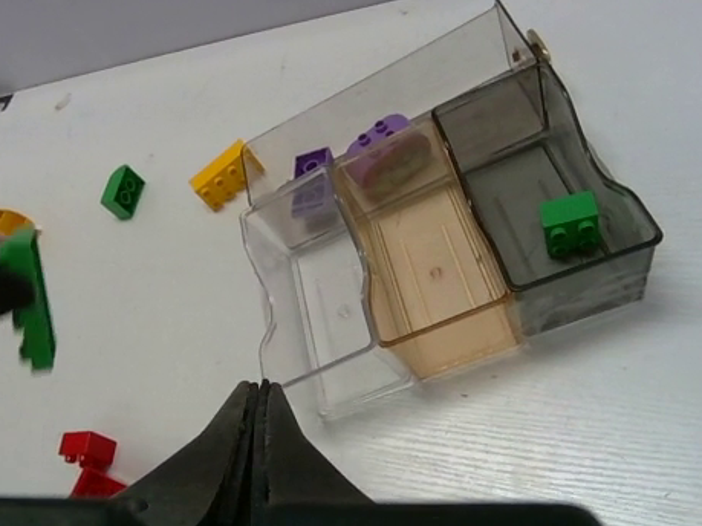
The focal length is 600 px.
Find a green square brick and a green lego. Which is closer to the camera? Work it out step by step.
Green square brick: at (569, 217), depth ≈ 36.2 cm
Green lego: at (121, 198), depth ≈ 62.9 cm
Compare the depths: 36.2 < 62.9
Closer: green square brick
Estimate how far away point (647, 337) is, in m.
0.345
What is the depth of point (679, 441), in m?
0.315
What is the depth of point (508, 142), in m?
0.442
